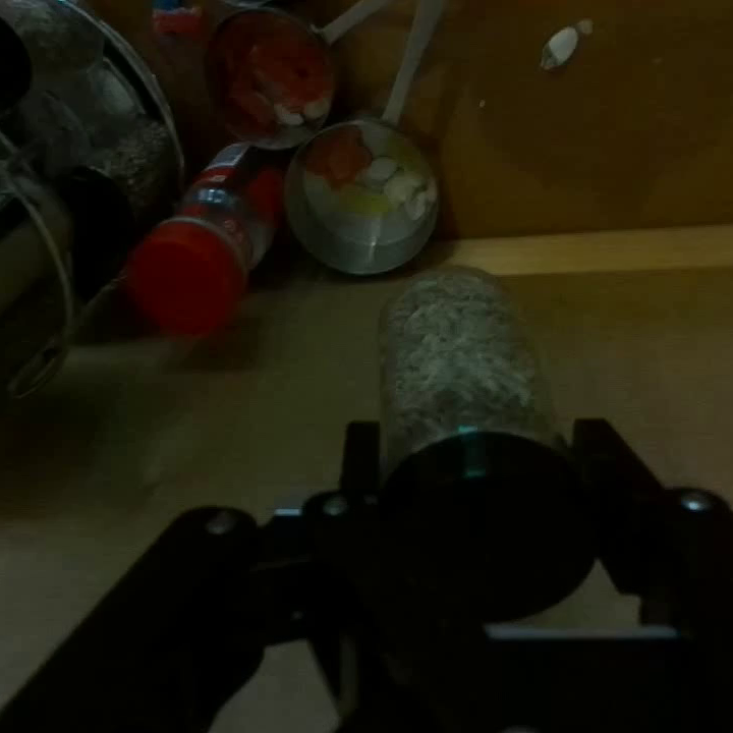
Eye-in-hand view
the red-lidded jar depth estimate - 14.0 inches
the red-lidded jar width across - 1.9 inches
